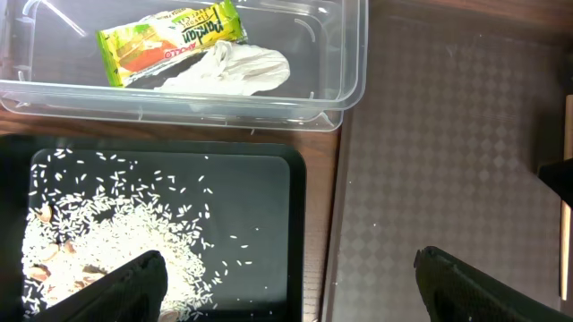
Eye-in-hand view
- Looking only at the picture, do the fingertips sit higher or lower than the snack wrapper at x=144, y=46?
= lower
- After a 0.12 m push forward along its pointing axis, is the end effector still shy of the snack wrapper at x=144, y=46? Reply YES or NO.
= YES
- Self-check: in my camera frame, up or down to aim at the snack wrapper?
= up
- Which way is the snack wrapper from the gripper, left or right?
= left
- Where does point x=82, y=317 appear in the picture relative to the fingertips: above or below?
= below
